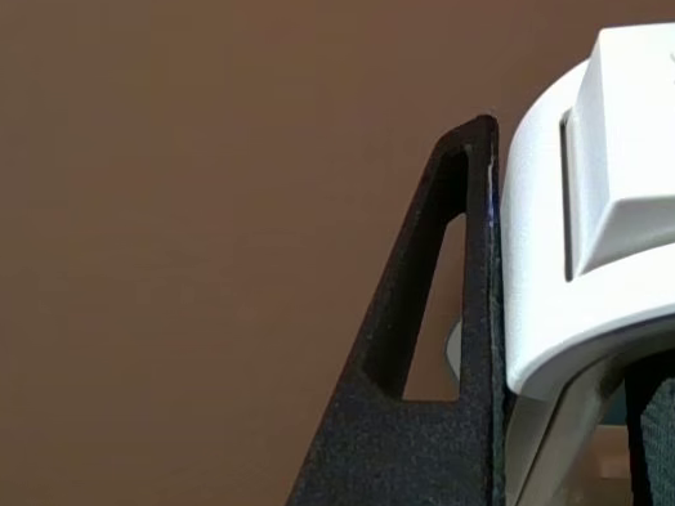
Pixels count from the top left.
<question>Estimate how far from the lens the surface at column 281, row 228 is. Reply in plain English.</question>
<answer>Close to 44.4 centimeters.</answer>
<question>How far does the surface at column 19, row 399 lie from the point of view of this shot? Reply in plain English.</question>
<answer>Approximately 45.6 centimeters.</answer>
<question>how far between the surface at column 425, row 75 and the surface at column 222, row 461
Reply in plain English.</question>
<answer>Just about 24.6 centimeters.</answer>
